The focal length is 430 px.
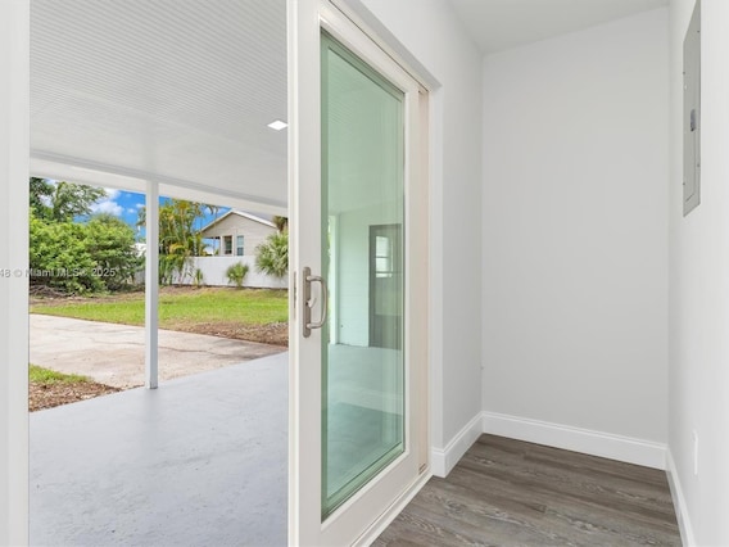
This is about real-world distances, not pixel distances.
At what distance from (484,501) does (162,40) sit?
10.0 feet

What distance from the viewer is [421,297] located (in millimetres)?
2404

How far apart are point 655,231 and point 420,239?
4.77 feet

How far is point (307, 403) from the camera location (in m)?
1.50

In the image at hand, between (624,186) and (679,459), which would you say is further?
(624,186)

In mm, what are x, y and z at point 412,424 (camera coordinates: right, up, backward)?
(252, -791, -2265)

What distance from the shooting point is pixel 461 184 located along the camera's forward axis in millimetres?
2717

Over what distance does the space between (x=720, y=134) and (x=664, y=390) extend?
191 centimetres

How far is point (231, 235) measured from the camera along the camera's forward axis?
8.07m

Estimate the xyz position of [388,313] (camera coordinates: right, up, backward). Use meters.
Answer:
(0.12, -0.20, -2.17)

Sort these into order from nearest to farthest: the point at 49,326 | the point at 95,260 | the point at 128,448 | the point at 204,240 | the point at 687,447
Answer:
1. the point at 687,447
2. the point at 128,448
3. the point at 95,260
4. the point at 49,326
5. the point at 204,240

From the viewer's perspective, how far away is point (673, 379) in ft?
7.55

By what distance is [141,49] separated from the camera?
2.57 metres

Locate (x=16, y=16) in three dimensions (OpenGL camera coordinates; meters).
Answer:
(-0.63, 0.46, -0.77)

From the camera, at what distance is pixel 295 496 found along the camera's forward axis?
1451mm

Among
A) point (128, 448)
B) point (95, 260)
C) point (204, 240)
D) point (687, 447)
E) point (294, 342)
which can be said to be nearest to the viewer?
point (294, 342)

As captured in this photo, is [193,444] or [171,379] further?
[171,379]

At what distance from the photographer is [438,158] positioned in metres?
2.41

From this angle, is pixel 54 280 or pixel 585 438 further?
pixel 54 280

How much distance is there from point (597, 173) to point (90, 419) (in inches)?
182

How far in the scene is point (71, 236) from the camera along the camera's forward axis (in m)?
3.59

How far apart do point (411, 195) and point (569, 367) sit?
1601 millimetres

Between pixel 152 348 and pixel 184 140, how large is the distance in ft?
7.72
